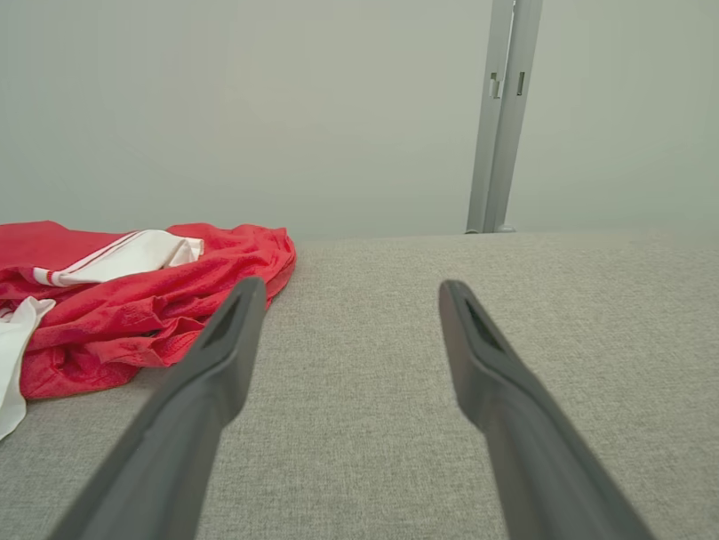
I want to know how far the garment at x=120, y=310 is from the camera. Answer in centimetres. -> That's 26.5 centimetres.
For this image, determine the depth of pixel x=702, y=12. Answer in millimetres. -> Its depth is about 650 millimetres.
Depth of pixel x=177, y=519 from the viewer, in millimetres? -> I'd estimate 62 millimetres.
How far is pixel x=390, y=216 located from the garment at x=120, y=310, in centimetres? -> About 55.7 centimetres.
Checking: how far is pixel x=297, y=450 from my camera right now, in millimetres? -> Approximately 230 millimetres.
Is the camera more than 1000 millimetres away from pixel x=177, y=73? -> No.
